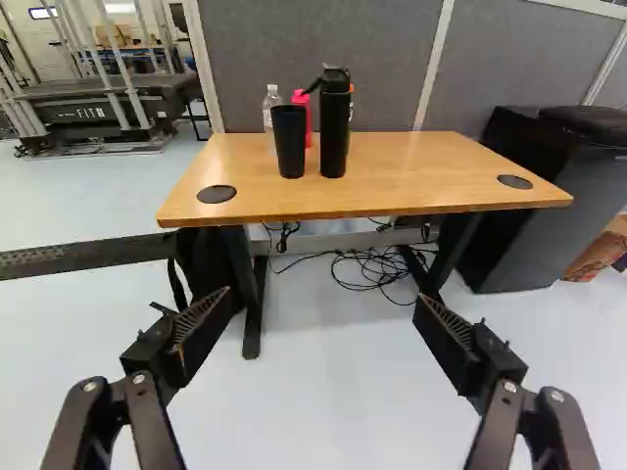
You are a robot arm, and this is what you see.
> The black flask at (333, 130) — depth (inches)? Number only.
22.7
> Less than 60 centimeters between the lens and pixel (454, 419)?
No
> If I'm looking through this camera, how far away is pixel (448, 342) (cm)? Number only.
13.5
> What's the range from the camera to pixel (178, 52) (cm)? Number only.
440.4
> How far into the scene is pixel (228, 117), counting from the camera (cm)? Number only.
92.7
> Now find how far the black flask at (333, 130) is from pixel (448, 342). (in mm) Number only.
556
